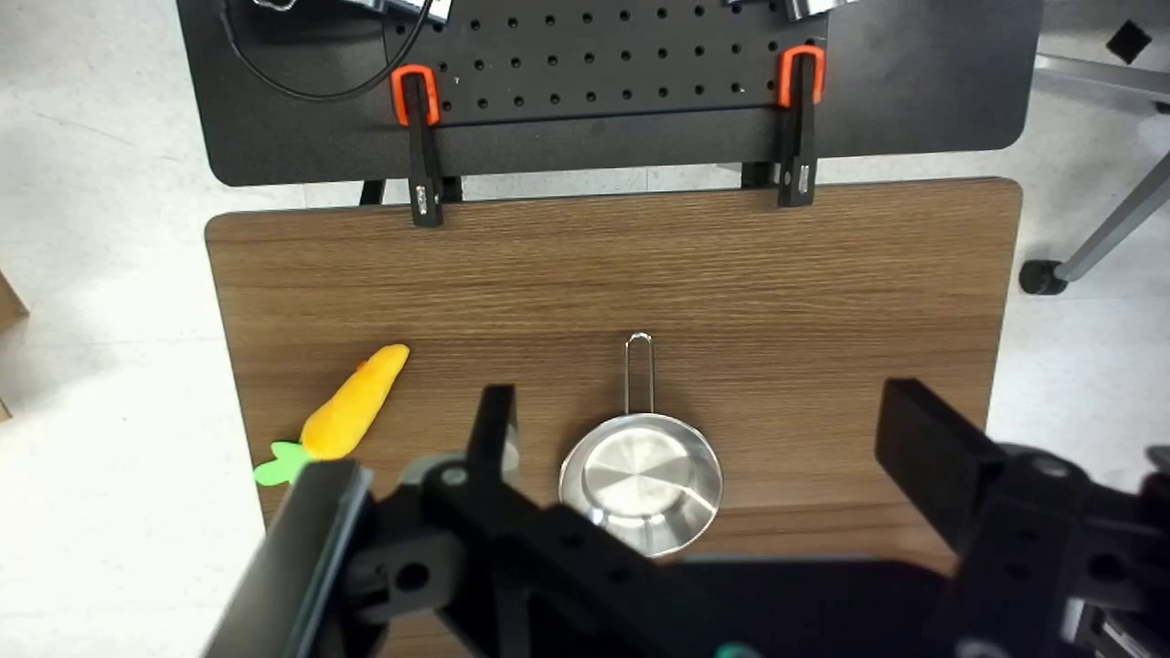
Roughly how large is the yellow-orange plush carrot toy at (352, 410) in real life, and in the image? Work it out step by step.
Actual size ≈ 10.5 cm
Opposite edges: (309, 455), (409, 353)
Size in pixels = √((409 - 309)² + (455 - 353)²) = 143 px
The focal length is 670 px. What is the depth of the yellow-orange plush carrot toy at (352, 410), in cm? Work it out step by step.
Depth = focal length · actual size / size in pixels = 670 · 10.5 / 143 = 49.2 cm
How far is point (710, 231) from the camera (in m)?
0.518
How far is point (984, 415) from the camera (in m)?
0.576
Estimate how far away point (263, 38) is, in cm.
46.4
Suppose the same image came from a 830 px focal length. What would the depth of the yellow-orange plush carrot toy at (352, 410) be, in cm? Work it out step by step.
Depth = focal length · actual size / size in pixels = 830 · 10.5 / 143 = 60.9 cm
